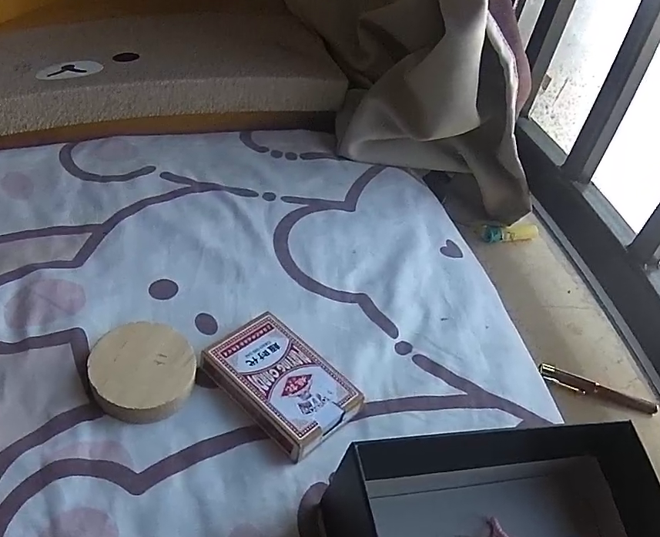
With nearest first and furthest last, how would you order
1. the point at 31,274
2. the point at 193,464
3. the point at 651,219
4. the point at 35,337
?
the point at 193,464 → the point at 35,337 → the point at 31,274 → the point at 651,219

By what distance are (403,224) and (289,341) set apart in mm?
198

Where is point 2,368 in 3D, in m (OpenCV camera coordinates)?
(-0.206, 0.053, 0.317)

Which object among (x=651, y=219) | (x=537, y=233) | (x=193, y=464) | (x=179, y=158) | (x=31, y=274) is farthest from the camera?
(x=537, y=233)

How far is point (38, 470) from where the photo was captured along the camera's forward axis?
0.899 feet

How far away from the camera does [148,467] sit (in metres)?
0.291

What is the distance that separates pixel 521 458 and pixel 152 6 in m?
0.679

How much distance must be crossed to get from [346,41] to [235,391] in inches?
18.54

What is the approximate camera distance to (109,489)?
0.906ft

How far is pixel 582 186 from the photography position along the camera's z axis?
1.804ft

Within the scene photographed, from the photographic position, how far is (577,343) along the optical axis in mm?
536

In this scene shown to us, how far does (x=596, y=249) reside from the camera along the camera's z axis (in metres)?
0.515

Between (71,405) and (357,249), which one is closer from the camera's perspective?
(71,405)

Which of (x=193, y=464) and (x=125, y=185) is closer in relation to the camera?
(x=193, y=464)

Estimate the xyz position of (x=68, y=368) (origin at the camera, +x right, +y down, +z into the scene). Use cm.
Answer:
(-16.1, 5.6, 32.6)

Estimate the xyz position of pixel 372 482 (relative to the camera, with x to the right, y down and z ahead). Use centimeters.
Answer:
(2.3, 11.3, 29.1)

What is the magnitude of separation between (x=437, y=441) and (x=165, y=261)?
0.241 metres

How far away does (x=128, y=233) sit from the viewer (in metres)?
0.430

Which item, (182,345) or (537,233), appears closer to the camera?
(182,345)

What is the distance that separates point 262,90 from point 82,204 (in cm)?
20.8

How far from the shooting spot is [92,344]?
0.343 meters

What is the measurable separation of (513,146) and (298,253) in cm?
25.8

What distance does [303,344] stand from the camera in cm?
36.0
